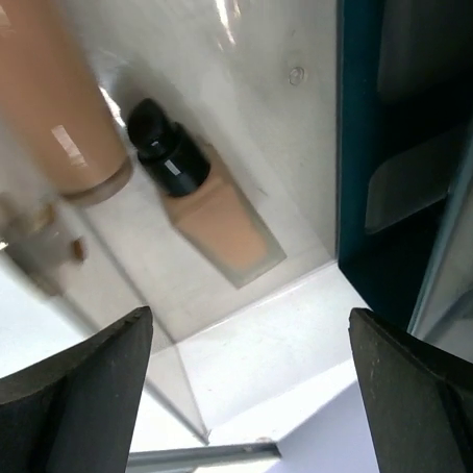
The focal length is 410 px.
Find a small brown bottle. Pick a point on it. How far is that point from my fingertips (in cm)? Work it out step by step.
Where the fingertips would meet: at (249, 317), depth ≈ 14.9 cm
Small brown bottle: at (206, 207), depth ≈ 16.4 cm
Ahead = object depth - fingertip depth = 16.4 - 14.9 = 1.5 cm
Right of the fingertips ≈ -1.7 cm
Down from the fingertips ≈ -4.1 cm
Total distance = √(ahead² + right² + down²) = √(1.5² + (-1.7)² + (-4.1)²) = 4.7 cm
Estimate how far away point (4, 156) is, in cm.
14.8
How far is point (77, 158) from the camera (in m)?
0.127
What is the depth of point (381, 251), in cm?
31.1
